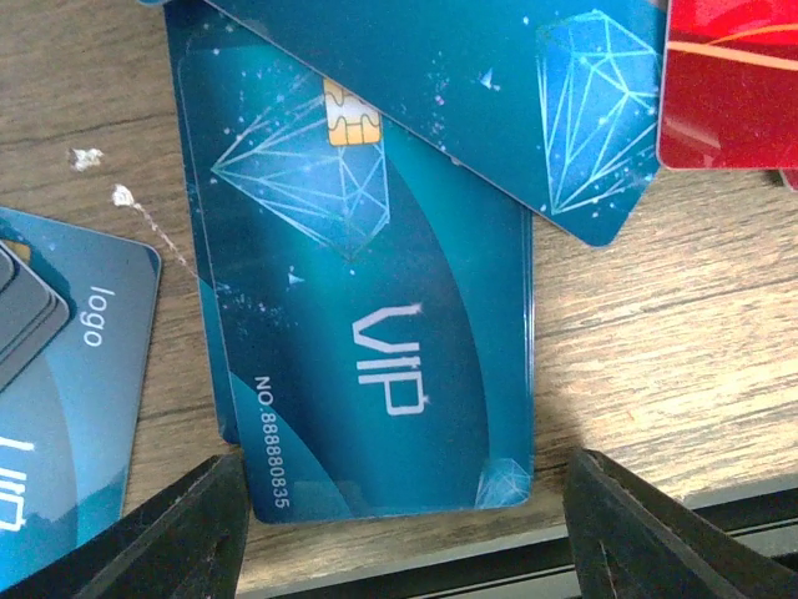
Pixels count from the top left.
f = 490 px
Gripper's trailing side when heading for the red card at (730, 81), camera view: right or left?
left

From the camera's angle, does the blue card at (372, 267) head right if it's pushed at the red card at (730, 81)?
yes

